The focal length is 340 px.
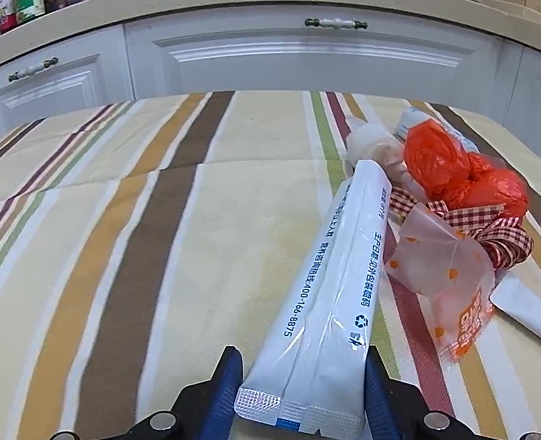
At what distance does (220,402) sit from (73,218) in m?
0.194

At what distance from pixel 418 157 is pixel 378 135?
0.033 m

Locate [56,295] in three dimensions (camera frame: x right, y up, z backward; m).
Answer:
(-0.122, -0.037, -0.165)

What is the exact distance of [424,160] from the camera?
19.5cm

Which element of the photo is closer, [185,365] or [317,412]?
[317,412]

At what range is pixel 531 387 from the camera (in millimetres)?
108

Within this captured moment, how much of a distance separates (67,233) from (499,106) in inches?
34.03

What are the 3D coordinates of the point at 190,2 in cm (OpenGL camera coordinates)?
(-14.8, 39.1, -51.5)

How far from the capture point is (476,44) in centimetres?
60.4

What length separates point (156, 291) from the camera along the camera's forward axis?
165 millimetres

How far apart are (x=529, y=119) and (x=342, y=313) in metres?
0.749

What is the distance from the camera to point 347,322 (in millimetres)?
116

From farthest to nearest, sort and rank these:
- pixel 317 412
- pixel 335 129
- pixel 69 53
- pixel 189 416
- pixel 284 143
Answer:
pixel 69 53
pixel 335 129
pixel 284 143
pixel 317 412
pixel 189 416

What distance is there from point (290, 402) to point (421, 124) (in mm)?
175

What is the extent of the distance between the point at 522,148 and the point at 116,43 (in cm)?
66.6

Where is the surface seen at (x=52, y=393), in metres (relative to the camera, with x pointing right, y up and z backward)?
(-0.101, -0.072, -0.118)

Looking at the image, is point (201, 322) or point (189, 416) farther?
point (201, 322)

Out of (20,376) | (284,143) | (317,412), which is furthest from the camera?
(284,143)

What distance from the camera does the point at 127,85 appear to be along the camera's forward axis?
0.601 meters

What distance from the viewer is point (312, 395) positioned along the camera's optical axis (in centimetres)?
10.1

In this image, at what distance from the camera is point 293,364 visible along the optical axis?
107 mm

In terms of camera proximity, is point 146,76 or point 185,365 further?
point 146,76

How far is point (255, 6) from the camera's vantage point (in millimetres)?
545
